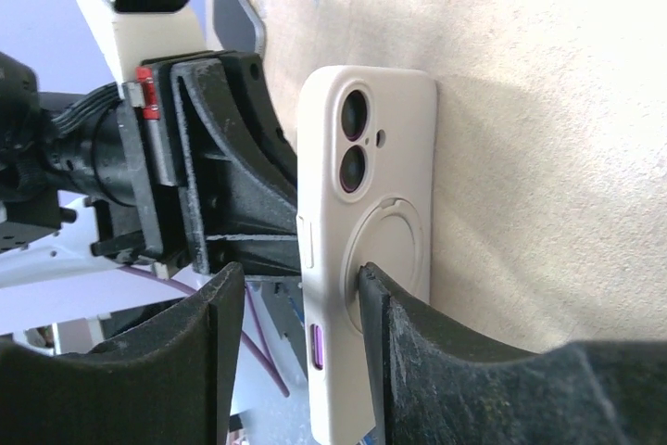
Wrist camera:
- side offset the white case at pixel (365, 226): Right: 0.02 m.
